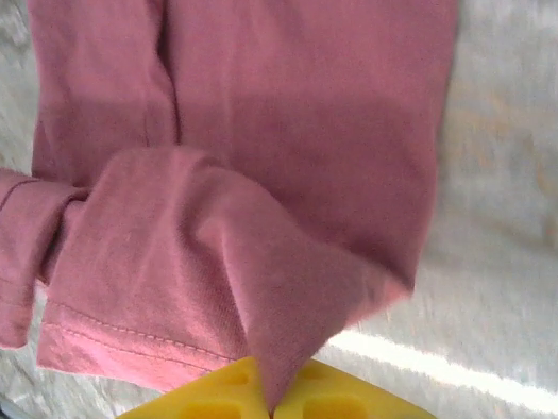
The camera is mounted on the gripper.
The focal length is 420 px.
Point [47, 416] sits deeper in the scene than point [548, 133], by 16.3 centimeters.
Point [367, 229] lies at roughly 14.4 centimeters from the camera.
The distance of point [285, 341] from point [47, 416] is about 29.2 centimeters.
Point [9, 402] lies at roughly 31.4 centimeters from the camera.
